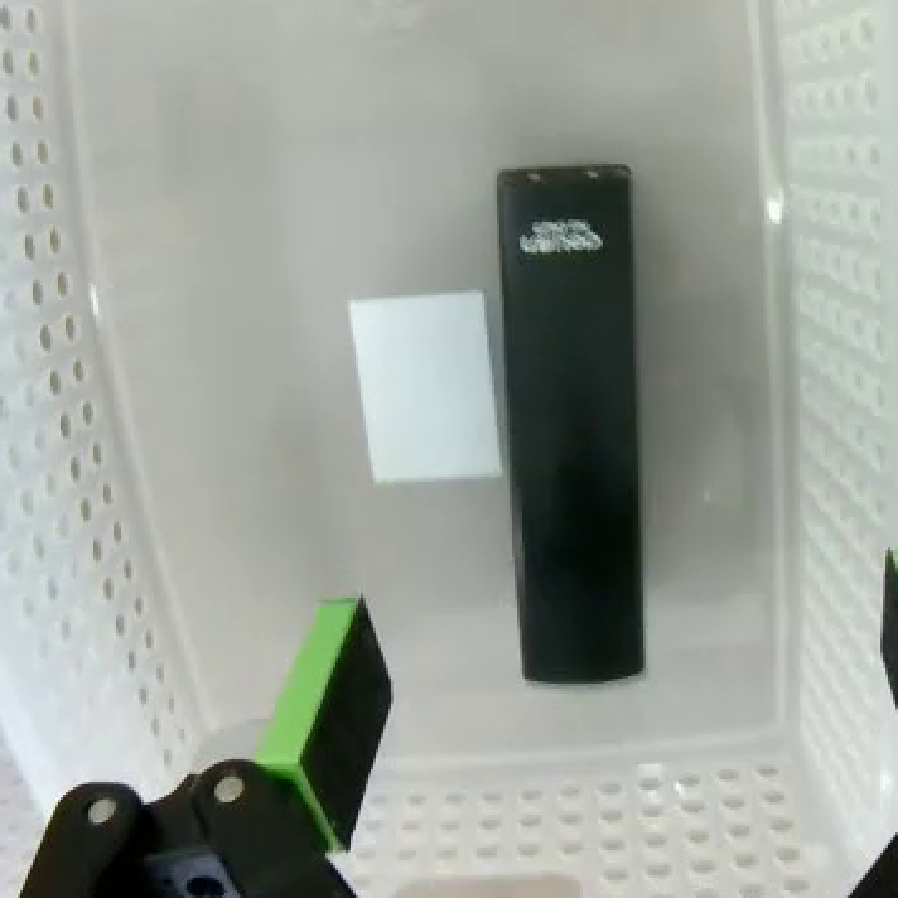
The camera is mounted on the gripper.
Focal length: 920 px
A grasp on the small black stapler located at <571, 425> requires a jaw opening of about 2.9 centimetres.
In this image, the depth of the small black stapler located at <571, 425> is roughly 19.2 centimetres.
